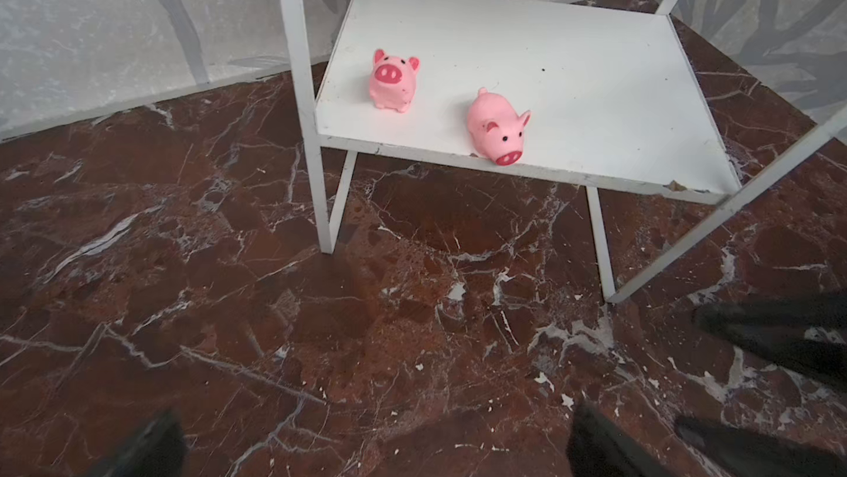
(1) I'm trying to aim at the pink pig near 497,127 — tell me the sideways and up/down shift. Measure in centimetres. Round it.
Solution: I'd say 8 centimetres to the right and 2 centimetres up.
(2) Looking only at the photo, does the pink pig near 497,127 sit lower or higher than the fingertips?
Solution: The pink pig near 497,127 is higher in the photo.
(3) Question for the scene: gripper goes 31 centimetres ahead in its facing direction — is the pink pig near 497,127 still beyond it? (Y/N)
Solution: N.
